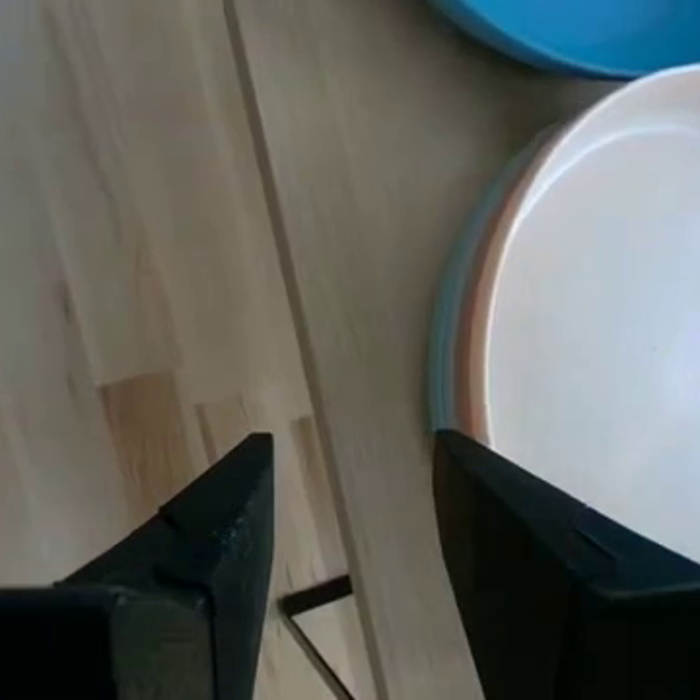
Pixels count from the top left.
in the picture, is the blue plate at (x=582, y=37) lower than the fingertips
no
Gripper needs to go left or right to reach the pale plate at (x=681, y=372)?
right
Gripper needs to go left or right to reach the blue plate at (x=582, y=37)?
right
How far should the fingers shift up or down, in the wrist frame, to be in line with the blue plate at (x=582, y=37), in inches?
3.1 up
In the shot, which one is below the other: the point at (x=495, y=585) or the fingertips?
the point at (x=495, y=585)
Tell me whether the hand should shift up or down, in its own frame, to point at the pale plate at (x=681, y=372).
down
